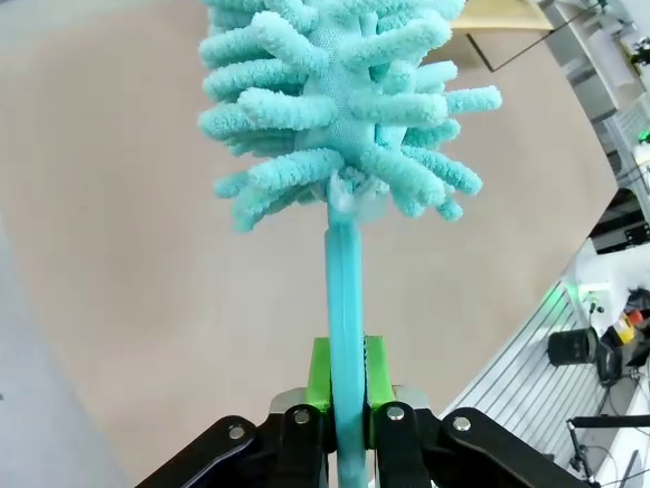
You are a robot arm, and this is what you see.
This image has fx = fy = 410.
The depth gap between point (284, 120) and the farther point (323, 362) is 29 mm.
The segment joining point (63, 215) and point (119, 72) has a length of 165 mm.
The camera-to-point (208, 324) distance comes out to 350 mm.
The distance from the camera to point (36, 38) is 322 mm.
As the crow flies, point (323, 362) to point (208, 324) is 248 mm.
